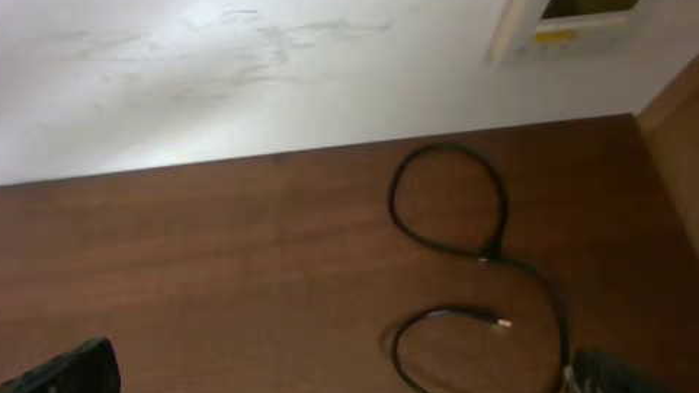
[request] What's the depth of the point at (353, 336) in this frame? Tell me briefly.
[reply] The distance from the camera to the point at (353, 336) is 465 mm.
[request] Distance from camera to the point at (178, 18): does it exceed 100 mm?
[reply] Yes.
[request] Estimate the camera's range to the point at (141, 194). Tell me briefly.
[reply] Along the camera's viewing axis, the point at (141, 194) is 520 mm out.
